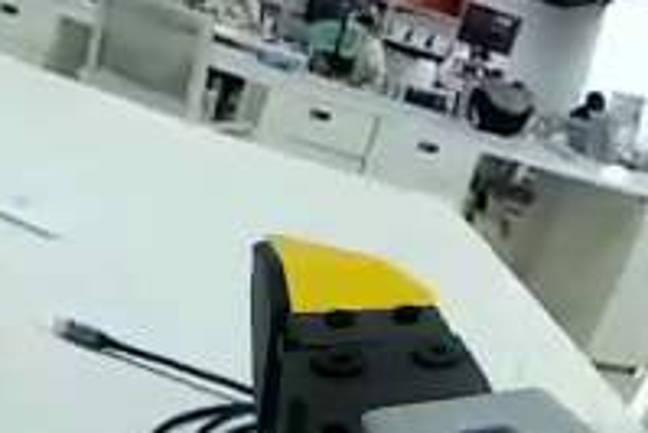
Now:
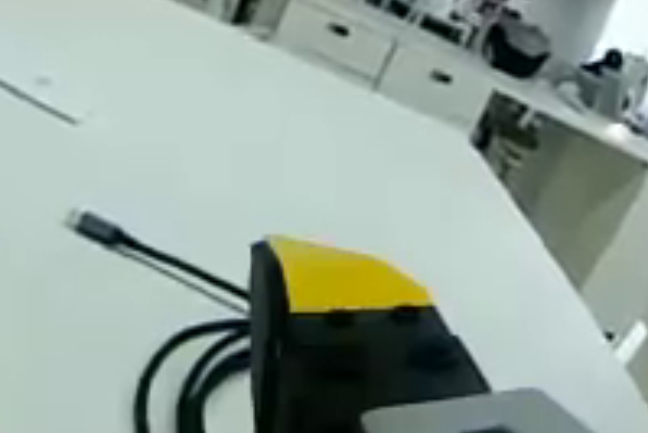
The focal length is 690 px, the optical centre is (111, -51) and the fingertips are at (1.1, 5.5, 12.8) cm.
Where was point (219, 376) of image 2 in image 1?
out of view
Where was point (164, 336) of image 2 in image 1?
[153, 425]
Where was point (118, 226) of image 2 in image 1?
[103, 331]
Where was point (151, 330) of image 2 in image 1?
[139, 421]
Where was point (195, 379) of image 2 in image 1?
out of view
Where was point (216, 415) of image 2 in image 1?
out of view
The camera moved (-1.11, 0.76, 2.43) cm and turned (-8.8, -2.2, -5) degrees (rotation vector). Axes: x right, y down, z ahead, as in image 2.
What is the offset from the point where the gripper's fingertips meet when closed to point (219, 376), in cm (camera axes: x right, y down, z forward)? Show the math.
Same point in image 1: out of view, so can't triangulate
Depth ≈ 23.8 cm
Right of the camera ≈ 4.4 cm
Down from the camera ≈ 17.3 cm
Offset = (right, down, depth) - fingertips = (4.4, 17.3, 23.8) - (1.1, 5.5, 12.8) = (3.3, 11.8, 11.0) cm
Between the fingers? no
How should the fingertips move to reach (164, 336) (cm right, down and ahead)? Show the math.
Same point in image 1: (153, 425)
Lens distortion: too large to triangulate
Depth ≈ 25.8 cm
Right of the camera ≈ 2.2 cm
Down from the camera ≈ 16.4 cm
Offset = (right, down, depth) - fingertips = (2.2, 16.4, 25.8) - (1.1, 5.5, 12.8) = (1.1, 10.9, 13.0) cm
Between the fingers? no
